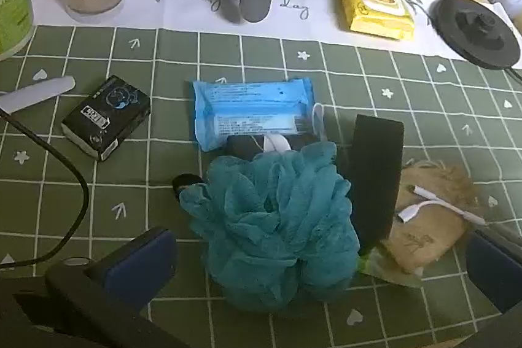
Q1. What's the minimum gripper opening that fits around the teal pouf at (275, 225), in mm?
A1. approximately 108 millimeters

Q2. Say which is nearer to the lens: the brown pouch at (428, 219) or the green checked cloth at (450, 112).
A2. the brown pouch

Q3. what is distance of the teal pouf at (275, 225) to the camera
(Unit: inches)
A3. approximately 11.8 inches

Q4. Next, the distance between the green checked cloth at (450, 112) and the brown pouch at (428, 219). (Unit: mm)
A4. approximately 184 millimeters

